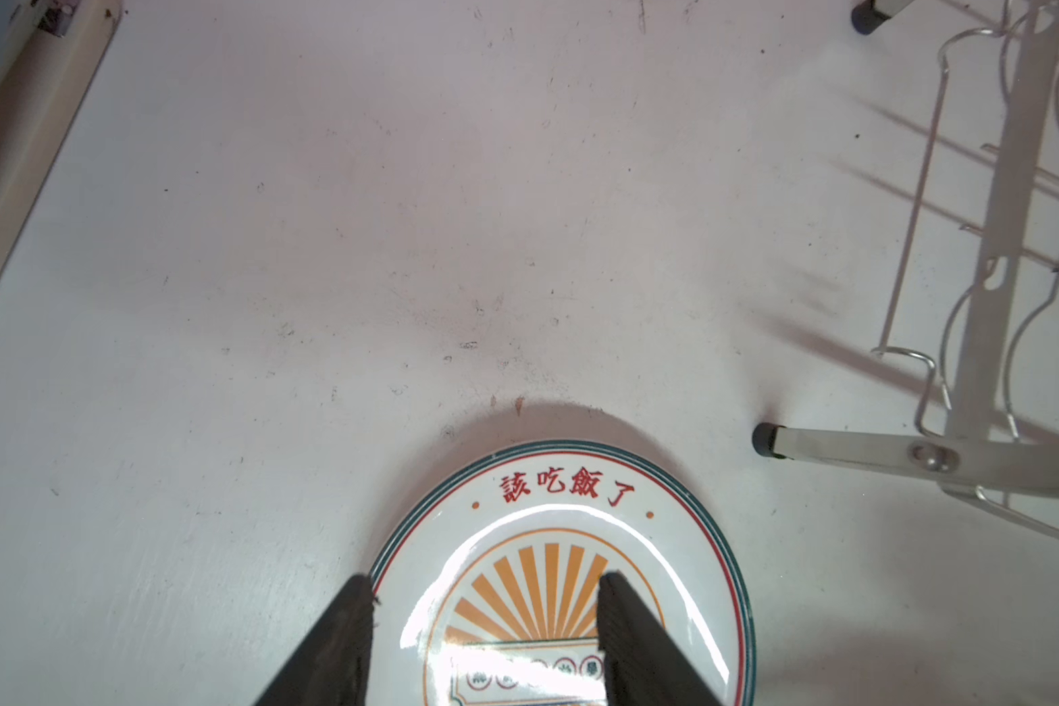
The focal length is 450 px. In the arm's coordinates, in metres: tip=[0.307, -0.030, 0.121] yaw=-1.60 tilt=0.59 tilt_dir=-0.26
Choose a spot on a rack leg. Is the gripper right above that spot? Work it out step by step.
Rack leg: pixel (884, 1)
Where the gripper would land: (443, 496)
Error right in the picture ≈ 0.228 m
Error up in the picture ≈ 0.234 m
Picture right, in the arm's axes = (cos(yaw), sin(yaw)) = (cos(-1.60), sin(-1.60)) = (-0.029, -1.000)
Picture up, in the arm's axes = (-sin(yaw), cos(yaw)) = (1.000, -0.029)
Move = error right · picture right + error up · picture up = 0.228 · (-0.029, -1.000) + 0.234 · (1.000, -0.029) = (0.227, -0.235) m
New position = tip + move = (0.307, -0.030) + (0.227, -0.235) = (0.534, -0.265) m
Length of the move = √(0.227² + (-0.235)²) = 0.327 m
Lined up (within 0.02 m)? 0.327 ≥ 0.02, so no
